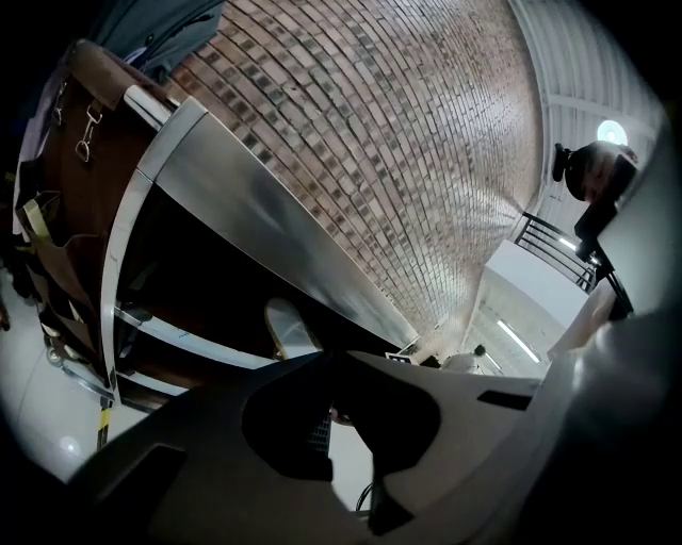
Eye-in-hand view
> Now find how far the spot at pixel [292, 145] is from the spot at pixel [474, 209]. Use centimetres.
147 centimetres or so.
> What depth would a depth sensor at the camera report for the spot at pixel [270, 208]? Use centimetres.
Around 14 centimetres.
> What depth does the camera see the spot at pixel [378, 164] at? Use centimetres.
Close to 64 centimetres.
